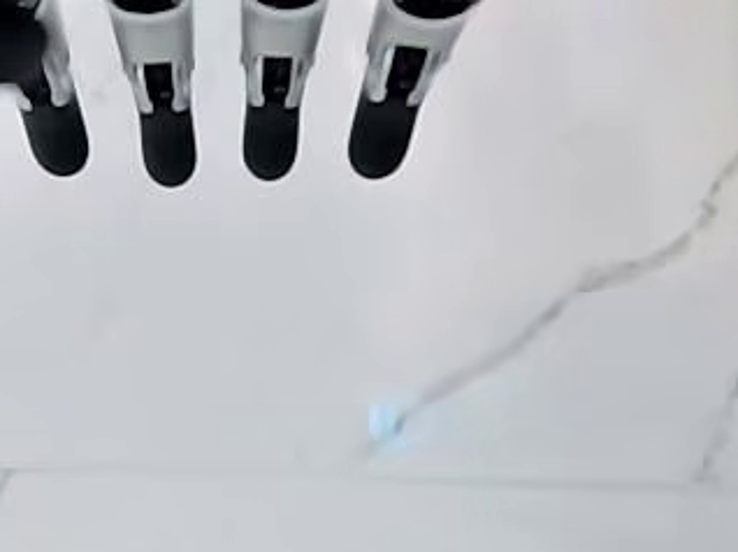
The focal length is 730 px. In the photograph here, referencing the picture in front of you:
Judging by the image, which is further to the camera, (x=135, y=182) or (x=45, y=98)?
(x=135, y=182)

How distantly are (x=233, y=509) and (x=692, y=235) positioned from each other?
418mm

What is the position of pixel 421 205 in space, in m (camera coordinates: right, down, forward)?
(0.040, -0.058, 0.637)

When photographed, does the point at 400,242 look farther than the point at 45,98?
Yes

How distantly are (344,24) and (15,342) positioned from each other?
1.407ft

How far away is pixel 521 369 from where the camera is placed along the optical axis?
61.8 cm

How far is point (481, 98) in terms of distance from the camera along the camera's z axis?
63.8 cm

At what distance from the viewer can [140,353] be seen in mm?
651

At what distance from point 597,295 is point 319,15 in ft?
1.62

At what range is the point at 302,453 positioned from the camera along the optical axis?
0.63 m

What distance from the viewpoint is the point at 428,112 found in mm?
641

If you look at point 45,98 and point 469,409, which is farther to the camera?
point 469,409

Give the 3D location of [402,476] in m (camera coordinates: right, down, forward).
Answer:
(0.025, 0.165, 0.620)

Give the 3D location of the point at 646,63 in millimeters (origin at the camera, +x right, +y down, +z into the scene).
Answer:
(201, -160, 628)

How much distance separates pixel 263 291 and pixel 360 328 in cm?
9.0

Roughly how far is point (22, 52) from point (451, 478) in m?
0.59

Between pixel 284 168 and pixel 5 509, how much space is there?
24.19 inches

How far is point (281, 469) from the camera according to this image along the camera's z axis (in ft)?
2.06

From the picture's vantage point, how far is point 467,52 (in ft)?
2.10

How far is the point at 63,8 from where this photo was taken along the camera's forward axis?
2.250 feet

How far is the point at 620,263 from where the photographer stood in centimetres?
61.8
